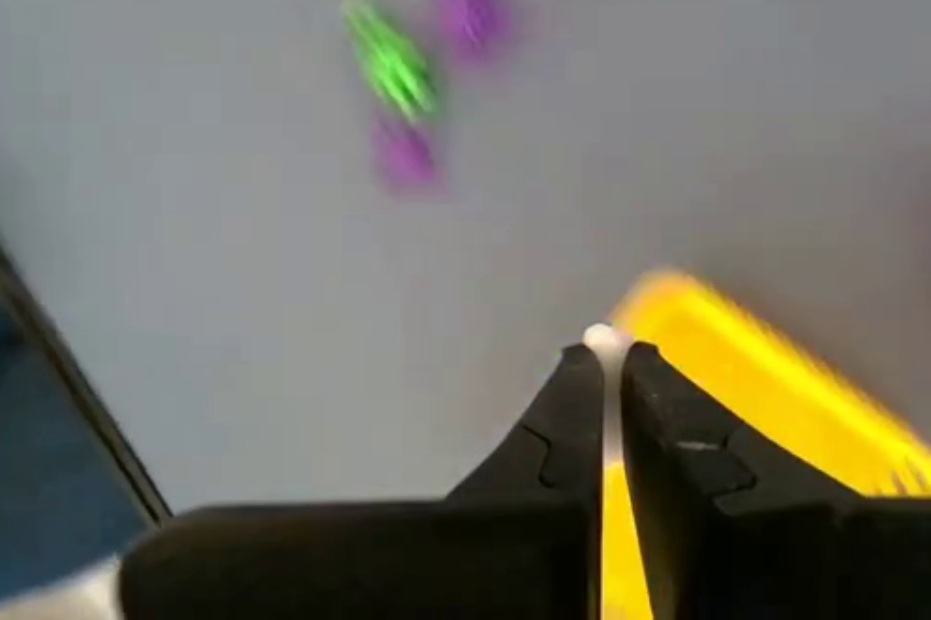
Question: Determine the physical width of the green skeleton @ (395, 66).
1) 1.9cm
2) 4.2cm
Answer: 1

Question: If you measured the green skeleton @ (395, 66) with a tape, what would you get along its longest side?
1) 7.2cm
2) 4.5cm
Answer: 2

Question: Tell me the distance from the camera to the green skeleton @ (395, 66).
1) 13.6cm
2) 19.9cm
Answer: 2

